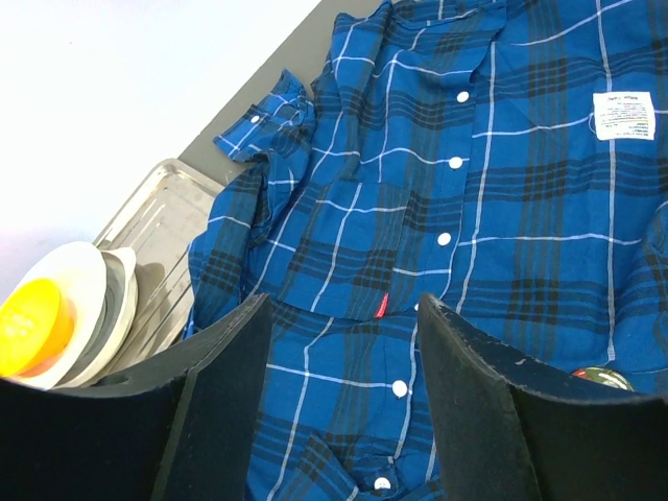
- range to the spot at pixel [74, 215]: 597 mm
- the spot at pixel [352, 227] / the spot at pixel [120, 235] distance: 383 mm
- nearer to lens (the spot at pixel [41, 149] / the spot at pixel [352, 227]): The spot at pixel [352, 227]
